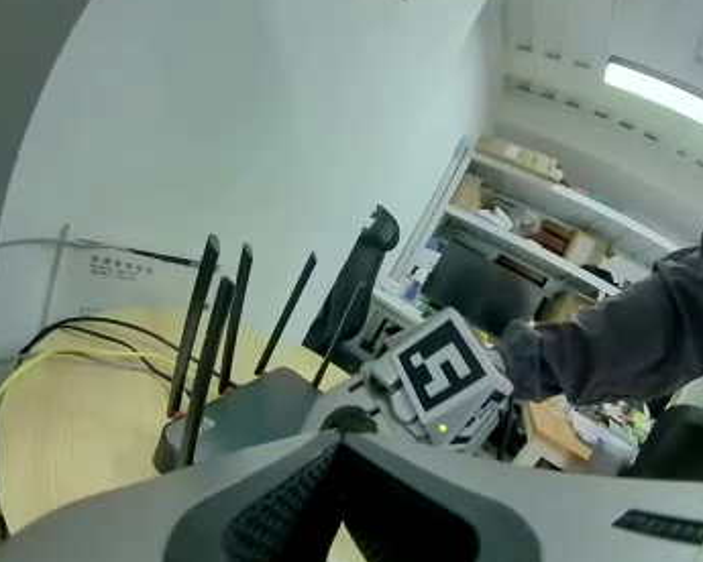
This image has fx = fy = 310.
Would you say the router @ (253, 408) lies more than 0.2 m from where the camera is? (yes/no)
Yes.
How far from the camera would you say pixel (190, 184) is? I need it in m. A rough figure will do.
About 0.49 m.
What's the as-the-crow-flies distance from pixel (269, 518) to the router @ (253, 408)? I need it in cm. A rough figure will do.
About 30 cm.
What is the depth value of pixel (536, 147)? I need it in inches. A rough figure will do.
About 98 in.
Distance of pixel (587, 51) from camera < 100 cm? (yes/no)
No.
